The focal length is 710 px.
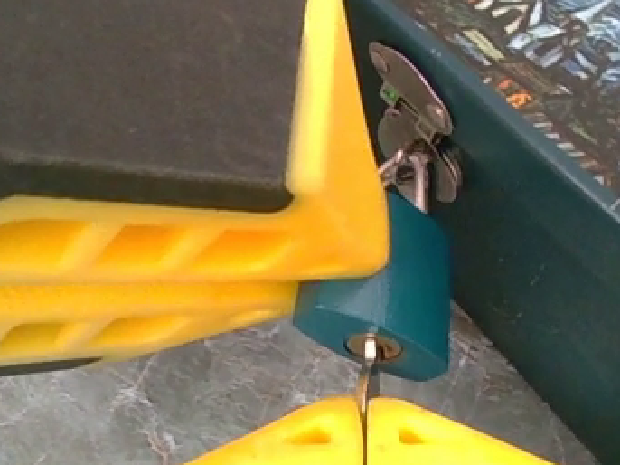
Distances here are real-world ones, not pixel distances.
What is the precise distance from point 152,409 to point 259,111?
0.11m

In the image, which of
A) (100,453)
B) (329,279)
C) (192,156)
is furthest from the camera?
(100,453)

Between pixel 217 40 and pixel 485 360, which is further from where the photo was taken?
pixel 485 360

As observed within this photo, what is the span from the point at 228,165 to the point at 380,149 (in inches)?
3.51

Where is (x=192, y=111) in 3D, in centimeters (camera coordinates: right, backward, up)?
(-1.0, -6.3, 1.1)

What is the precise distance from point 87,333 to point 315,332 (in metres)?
0.03

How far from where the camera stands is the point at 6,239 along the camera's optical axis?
0.211 feet

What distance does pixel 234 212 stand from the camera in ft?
0.22

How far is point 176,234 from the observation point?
0.07 metres

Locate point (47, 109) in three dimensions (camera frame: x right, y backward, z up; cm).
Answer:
(-2.0, -5.4, 0.9)

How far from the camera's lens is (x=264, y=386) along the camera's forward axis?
164 millimetres

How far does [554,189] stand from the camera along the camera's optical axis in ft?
0.33

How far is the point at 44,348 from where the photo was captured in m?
0.09

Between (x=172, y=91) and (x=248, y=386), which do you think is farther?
(x=248, y=386)

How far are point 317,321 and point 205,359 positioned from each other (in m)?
0.08

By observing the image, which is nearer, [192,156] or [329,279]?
[192,156]

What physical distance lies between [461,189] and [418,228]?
25 millimetres

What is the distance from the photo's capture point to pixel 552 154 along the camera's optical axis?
0.323ft

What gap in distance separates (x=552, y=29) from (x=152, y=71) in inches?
2.95

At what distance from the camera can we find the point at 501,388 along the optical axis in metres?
0.16

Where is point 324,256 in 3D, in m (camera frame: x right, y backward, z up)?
(0.002, -0.083, -0.003)

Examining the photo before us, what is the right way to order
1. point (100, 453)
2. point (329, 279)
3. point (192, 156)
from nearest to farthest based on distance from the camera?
point (192, 156) < point (329, 279) < point (100, 453)

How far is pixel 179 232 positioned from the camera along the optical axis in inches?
2.78
